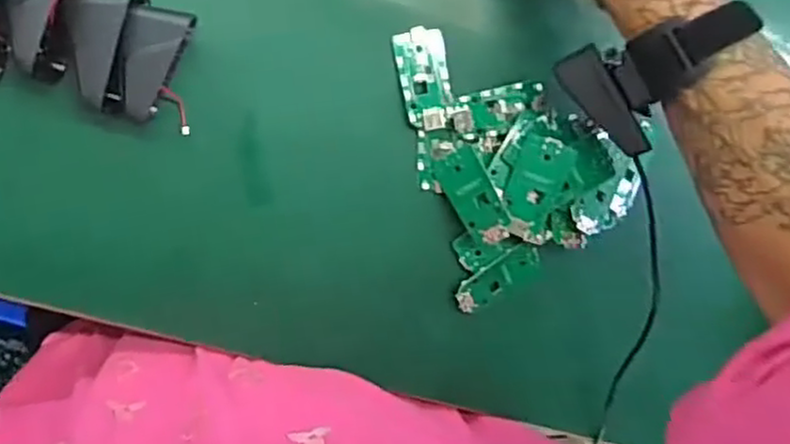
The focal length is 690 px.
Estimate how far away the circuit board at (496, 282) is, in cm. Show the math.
Edges: (457, 307), (537, 248)
Actual span ≈ 6.7 cm
Span in pixels = sqrt((537 - 457)^2 + (307 - 248)^2) = 99 px
Distance from the camera = focal length * actual span / span in pixels = 690 * 6.7 / 99 = 46.7 cm
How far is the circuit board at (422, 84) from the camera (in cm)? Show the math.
Edges: (414, 26), (434, 130)
Actual span ≈ 6.7 cm
Span in pixels = sqrt((434 - 414)^2 + (130 - 26)^2) = 106 px
Distance from the camera = focal length * actual span / span in pixels = 690 * 6.7 / 106 = 43.6 cm
